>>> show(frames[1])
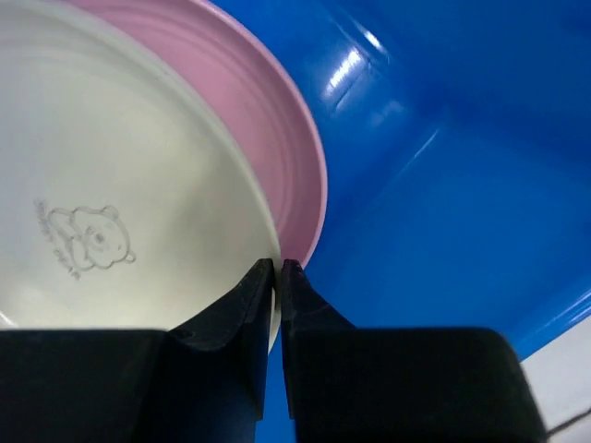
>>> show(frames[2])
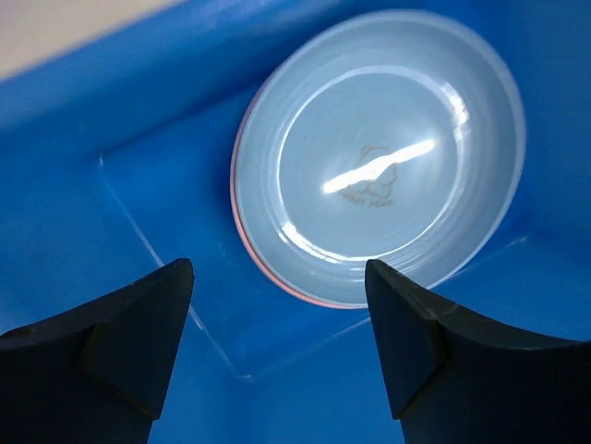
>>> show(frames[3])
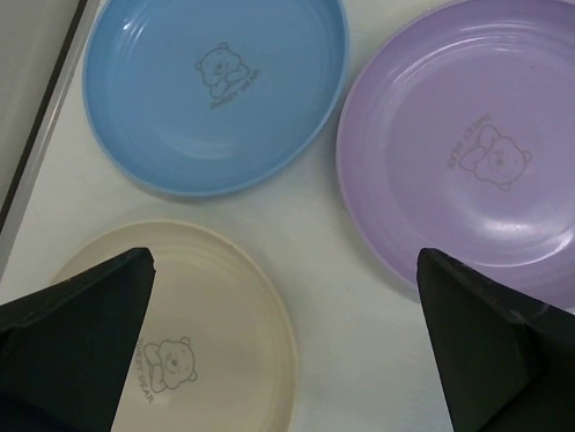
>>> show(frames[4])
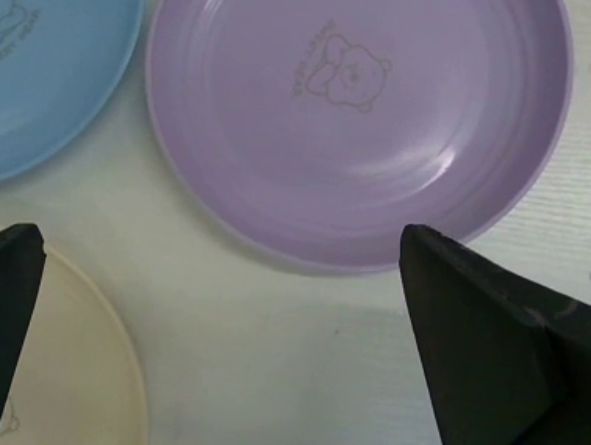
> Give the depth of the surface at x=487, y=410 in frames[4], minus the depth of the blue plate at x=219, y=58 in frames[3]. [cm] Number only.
-23.5
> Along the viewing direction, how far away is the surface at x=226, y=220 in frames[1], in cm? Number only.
15.5
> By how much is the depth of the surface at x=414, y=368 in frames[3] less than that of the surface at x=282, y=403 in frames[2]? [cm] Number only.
4.6
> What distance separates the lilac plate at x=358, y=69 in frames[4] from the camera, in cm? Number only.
30.6
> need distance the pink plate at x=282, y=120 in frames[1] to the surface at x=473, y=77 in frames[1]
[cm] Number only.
9.5
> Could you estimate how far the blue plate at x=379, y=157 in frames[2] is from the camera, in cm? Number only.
27.2
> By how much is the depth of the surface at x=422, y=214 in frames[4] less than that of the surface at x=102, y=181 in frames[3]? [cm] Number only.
5.3
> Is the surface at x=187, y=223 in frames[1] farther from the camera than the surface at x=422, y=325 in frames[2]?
Yes
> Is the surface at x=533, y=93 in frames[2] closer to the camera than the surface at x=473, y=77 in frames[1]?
No
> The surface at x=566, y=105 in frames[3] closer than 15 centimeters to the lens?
No
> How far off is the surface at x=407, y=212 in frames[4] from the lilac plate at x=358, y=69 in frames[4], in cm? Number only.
7.5
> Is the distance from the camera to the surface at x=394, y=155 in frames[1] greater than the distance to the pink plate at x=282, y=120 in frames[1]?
Yes
